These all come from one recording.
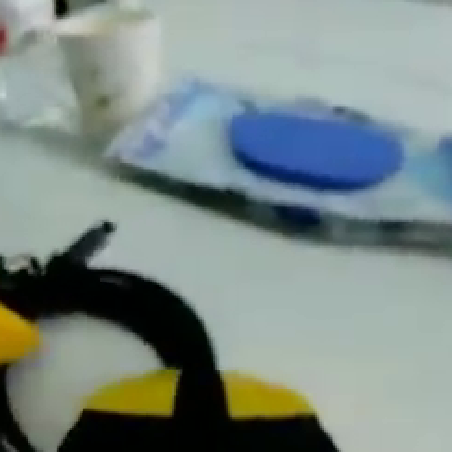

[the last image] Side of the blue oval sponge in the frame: right.
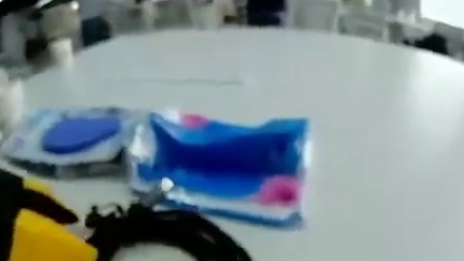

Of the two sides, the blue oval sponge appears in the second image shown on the left.
